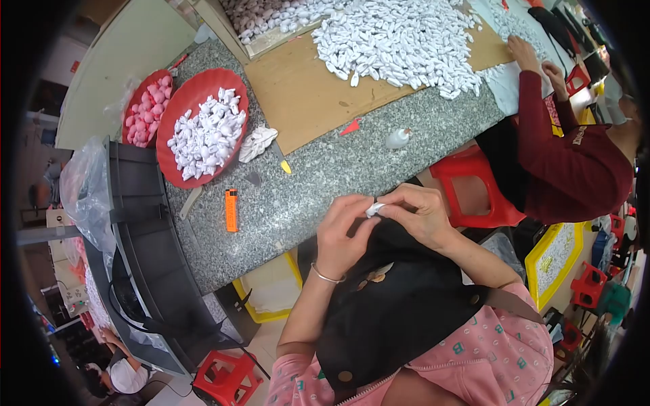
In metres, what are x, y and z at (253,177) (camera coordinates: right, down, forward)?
(-0.147, -0.043, 0.357)

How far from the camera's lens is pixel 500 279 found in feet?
0.848

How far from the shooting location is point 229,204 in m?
0.352

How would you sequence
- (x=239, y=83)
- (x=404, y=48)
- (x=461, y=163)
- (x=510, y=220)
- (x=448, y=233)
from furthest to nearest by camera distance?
(x=461, y=163) → (x=510, y=220) → (x=239, y=83) → (x=404, y=48) → (x=448, y=233)

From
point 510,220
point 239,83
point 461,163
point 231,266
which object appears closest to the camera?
point 239,83

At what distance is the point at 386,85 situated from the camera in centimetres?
33.0

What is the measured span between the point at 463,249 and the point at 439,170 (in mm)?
799

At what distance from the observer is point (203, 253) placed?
378 mm

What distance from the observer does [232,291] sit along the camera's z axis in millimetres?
1065

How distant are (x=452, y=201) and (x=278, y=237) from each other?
0.897 metres

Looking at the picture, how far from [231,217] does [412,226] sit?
1.013 feet

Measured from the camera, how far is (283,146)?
0.350 metres

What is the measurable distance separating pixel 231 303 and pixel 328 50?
4.283ft

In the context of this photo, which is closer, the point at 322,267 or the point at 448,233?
the point at 448,233

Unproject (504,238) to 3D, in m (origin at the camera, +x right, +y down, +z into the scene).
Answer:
(0.883, 0.194, 0.800)

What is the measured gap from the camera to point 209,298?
1120mm

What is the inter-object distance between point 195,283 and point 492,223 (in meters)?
1.031

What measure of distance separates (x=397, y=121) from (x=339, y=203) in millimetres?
186

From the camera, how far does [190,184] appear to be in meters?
0.350

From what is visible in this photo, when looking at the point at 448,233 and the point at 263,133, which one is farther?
the point at 263,133

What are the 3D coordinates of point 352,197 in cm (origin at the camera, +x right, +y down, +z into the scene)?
(2.5, -0.5, 29.0)

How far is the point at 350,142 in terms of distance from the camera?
1.134 ft
